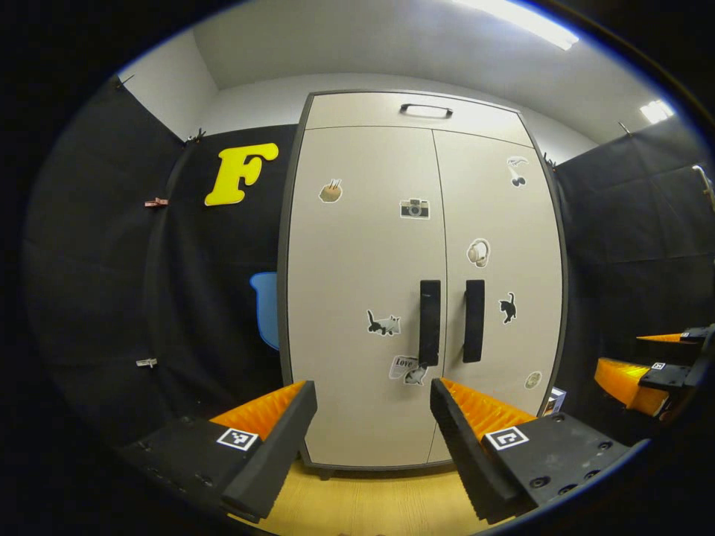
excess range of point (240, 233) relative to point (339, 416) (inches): 16.1
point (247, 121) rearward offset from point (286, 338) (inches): 20.5
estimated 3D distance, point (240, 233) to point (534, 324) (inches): 34.2
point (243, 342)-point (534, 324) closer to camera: point (534, 324)
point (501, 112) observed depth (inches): 14.3
